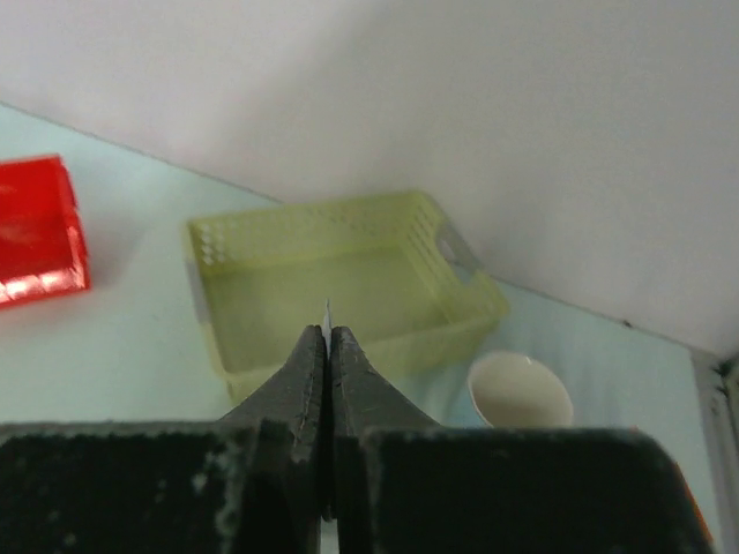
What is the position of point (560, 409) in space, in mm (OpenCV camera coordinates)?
(147, 103, 397)

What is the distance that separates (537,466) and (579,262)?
25.25 inches

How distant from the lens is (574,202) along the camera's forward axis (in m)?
0.580

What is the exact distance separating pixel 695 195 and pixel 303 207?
412 millimetres

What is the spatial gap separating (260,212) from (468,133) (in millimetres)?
248

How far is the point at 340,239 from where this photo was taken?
24.30 inches

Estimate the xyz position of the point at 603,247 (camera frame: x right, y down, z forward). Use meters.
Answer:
(0.273, -0.035, 0.605)

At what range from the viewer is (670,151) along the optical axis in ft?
1.695

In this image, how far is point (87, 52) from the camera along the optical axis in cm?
64.7

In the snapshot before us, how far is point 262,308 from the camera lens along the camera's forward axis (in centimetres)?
54.7

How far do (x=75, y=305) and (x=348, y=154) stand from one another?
362 millimetres

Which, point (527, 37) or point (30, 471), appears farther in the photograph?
point (527, 37)

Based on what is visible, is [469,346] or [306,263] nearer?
[469,346]

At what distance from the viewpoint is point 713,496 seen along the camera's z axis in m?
0.495

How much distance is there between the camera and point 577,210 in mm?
585

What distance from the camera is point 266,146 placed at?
0.657 m

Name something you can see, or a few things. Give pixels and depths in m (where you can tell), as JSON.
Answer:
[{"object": "pale yellow mesh basket", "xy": [343, 277]}, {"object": "white cup", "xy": [520, 390], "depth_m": 0.426}]
